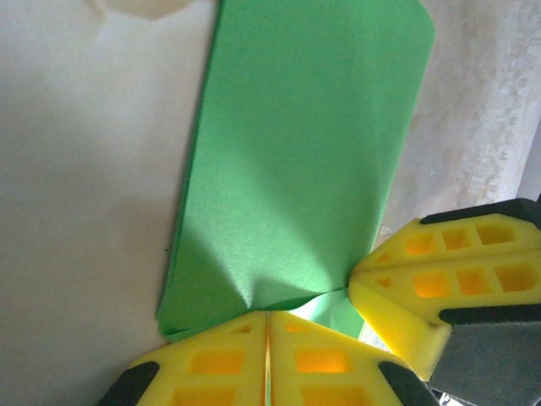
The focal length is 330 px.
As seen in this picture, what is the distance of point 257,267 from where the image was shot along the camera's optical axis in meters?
0.086

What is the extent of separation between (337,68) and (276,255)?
5.3cm

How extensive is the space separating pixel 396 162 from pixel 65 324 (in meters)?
0.123

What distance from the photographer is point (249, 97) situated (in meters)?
0.069

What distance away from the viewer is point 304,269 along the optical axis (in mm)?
103

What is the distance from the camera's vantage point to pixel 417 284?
11.3 centimetres

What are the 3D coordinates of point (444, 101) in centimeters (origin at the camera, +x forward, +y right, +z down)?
(15.8, 8.6, -5.0)

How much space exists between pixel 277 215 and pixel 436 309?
2.27 inches

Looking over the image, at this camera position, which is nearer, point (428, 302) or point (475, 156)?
point (428, 302)

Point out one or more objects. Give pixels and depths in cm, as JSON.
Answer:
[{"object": "green paper", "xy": [296, 169], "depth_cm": 8.7}]

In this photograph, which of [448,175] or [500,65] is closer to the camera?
[448,175]

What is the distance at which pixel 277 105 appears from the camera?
7.6cm

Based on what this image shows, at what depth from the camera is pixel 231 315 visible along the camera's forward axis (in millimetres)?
84

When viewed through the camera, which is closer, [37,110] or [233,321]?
[37,110]

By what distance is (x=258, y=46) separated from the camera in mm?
67

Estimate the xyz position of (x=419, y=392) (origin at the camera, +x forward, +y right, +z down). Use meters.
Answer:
(0.056, 0.026, 0.031)

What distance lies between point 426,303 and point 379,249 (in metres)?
0.031

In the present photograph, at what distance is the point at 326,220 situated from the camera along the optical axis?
10.5 cm
